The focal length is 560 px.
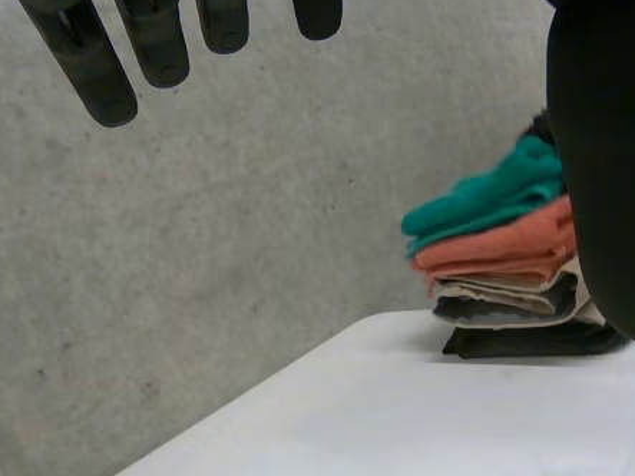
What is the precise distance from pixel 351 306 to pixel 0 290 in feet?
1.866

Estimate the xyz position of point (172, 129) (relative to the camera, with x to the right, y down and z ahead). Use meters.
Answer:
(-0.205, -0.153, 0.806)

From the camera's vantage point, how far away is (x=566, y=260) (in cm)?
54.3

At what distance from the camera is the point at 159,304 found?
0.755m

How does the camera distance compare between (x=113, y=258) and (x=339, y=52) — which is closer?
(x=113, y=258)

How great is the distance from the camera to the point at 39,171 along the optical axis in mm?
673

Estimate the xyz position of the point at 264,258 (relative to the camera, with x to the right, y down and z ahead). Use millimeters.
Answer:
(-83, 33, 890)

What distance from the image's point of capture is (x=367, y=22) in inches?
45.63

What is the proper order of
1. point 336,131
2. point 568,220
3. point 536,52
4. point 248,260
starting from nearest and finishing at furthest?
point 568,220 < point 248,260 < point 336,131 < point 536,52

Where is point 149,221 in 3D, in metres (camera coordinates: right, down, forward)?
(-0.225, -0.022, 0.762)

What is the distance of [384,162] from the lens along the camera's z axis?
1136 millimetres

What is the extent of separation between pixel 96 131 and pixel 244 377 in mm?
398

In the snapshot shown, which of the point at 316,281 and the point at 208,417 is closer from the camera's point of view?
the point at 208,417

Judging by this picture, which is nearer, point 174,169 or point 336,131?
point 174,169

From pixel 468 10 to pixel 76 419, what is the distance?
52.12 inches

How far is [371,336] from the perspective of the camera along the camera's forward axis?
35.11 inches

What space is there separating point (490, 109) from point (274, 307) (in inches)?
35.77

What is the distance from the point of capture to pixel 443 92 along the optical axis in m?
1.329

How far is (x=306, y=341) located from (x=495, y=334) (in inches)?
14.10

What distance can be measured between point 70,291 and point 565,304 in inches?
21.87

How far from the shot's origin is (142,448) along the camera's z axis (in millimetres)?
709

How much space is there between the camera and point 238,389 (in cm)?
82.2

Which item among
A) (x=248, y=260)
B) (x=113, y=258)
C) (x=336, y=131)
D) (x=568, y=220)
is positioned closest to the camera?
(x=568, y=220)
